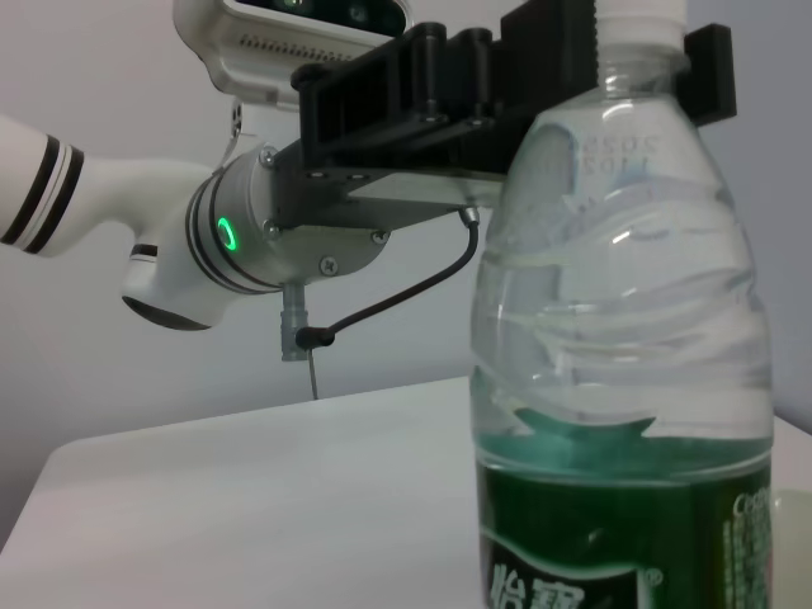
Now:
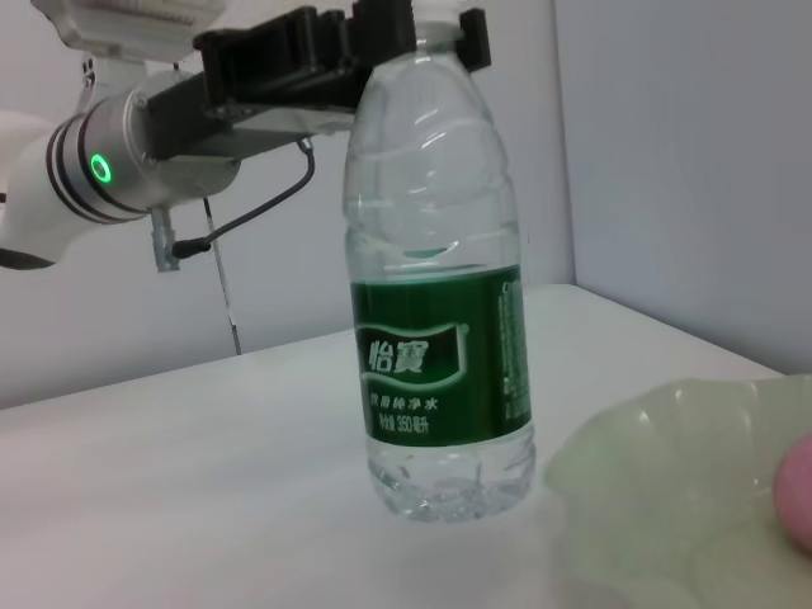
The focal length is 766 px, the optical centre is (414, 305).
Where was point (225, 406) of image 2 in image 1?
[309, 443]
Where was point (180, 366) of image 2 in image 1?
[267, 394]
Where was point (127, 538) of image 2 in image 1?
[210, 578]
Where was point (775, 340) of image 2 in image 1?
out of view
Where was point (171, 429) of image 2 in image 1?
[257, 463]
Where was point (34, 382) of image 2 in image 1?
[129, 402]
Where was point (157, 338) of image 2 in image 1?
[248, 366]
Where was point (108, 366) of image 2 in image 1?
[199, 390]
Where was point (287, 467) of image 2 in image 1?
[369, 517]
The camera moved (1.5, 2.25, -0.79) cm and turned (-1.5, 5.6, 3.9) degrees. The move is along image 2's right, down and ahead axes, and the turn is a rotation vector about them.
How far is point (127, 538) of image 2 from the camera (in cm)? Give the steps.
Same point in image 1: (210, 578)
Lens distortion: small
Corrected for the turn = (210, 578) rotated by (1.5, -5.6, -3.9) degrees = (149, 580)
Shift in y = 580 - 538 = 42 px
Pixels from centre = 580 - 305 = 275 px
Depth = (focal length × move down - pixels from centre × move ahead) / shift = (766 × 2.25 - 275 × (-0.79)) / 42 = (1723.5 - (-217.25)) / 42 = 1940.75 / 42 = 46.2 cm
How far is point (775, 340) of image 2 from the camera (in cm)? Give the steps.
Same point in image 1: out of view, so can't triangulate
Depth ≈ 59.3 cm
